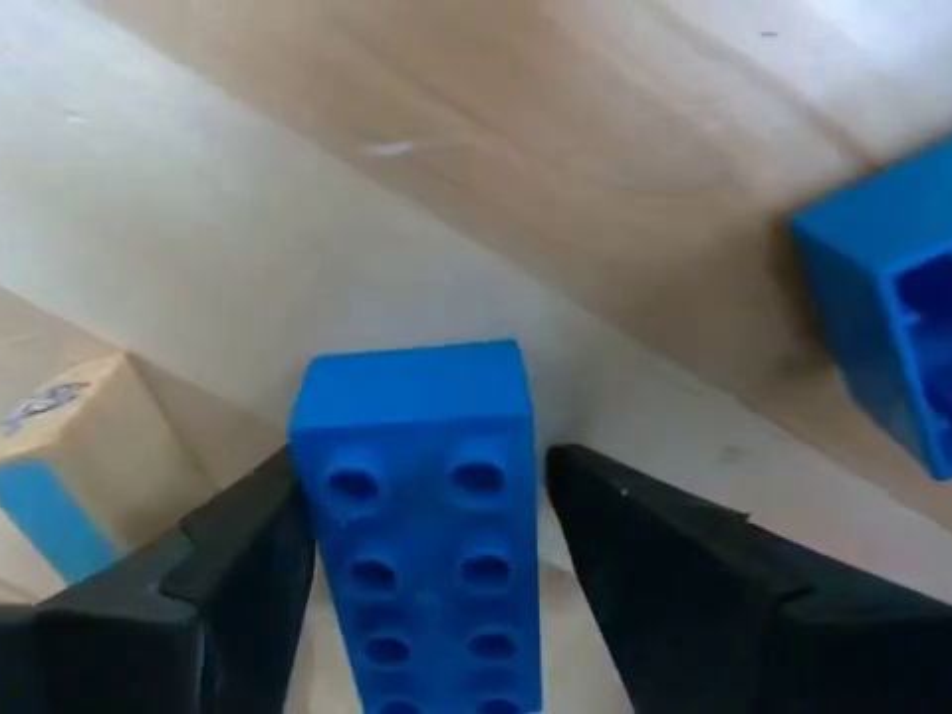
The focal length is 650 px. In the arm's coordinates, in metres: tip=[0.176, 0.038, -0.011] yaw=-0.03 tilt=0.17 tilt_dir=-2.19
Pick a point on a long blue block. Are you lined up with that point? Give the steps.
Long blue block: pixel (417, 536)
Going straight down, the gripper lands at: (452, 471)
Gap right in the picture ≈ -0.005 m
Gap up in the picture ≈ 0.005 m, after correcting for the viewing angle (in raw pixels, the point is below the landing spot)
Picture right, in the arm's axes = (cos(yaw), sin(yaw)) = (cos(-0.03), sin(-0.03)) = (1.000, -0.030)
Picture up, in the arm's axes = (-sin(yaw), cos(yaw)) = (0.030, 1.000)
Move = gap right · picture right + gap up · picture up = -0.005 · (1.000, -0.030) + 0.005 · (0.030, 1.000) = (-0.005, 0.005) m
Goal = tip + move = (0.176, 0.038) + (-0.005, 0.005) = (0.171, 0.043) m
Distance to move = √((-0.005)² + 0.005²) = 0.007 m
Lined up (within 0.02 m)? 0.007 < 0.02, so yes
